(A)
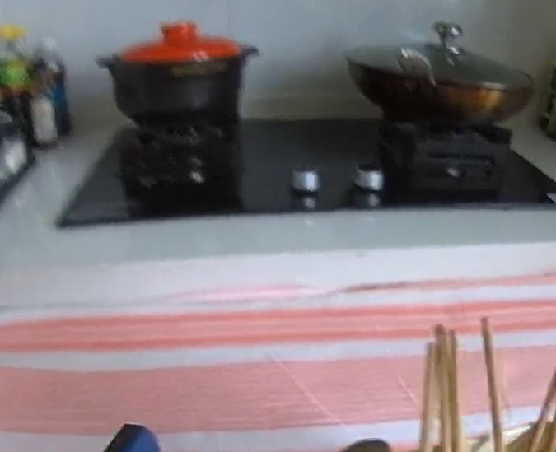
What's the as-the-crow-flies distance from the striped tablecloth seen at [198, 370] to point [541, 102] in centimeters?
Approximately 103.2 centimeters.

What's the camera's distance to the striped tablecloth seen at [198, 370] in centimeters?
Approximately 47.0 centimeters.

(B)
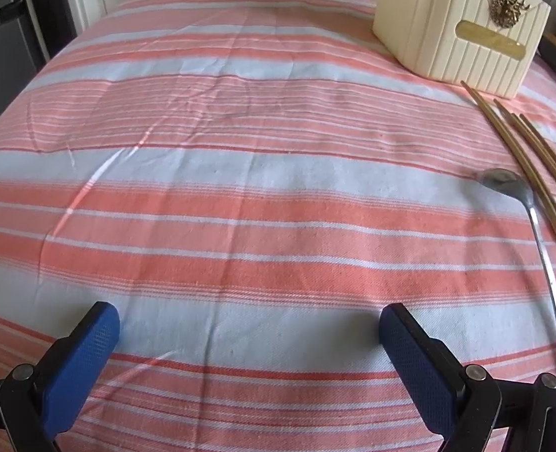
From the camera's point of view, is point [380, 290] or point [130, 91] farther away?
Point [130, 91].

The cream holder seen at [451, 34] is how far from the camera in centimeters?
Approximately 19.7 centimeters.

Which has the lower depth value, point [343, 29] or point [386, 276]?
Point [386, 276].

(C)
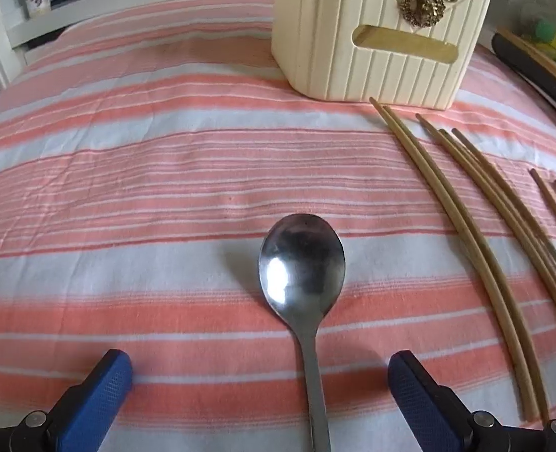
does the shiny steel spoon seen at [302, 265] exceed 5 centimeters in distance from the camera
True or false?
True.

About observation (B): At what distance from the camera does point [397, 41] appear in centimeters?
Approximately 24.3 centimeters.

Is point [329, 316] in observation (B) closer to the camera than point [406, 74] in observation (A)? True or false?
True.

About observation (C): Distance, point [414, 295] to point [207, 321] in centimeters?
Approximately 9.2 centimeters.

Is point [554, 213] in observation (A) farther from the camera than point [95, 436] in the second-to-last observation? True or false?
True.

